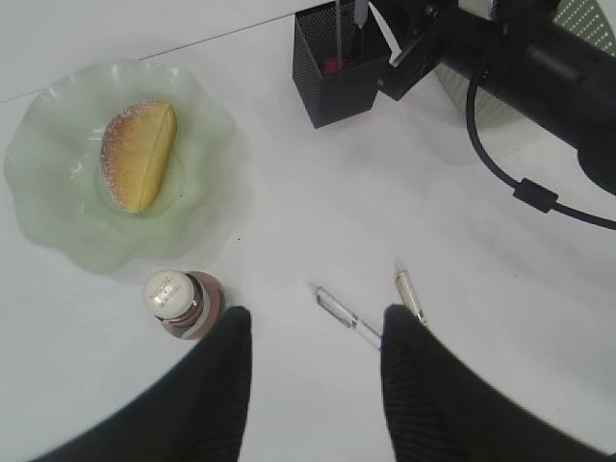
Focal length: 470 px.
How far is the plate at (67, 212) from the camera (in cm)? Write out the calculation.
True span ≈ 20.1 cm
Opposite edges: (100, 64), (142, 256)
Span in pixels = sqrt((142 - 100)^2 + (256 - 64)^2) = 197 px
Depth = focal length * true span / span in pixels = 470 * 20.1 / 197 = 48.0 cm
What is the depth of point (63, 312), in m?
0.470
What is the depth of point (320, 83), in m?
0.440
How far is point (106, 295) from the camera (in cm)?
47.6
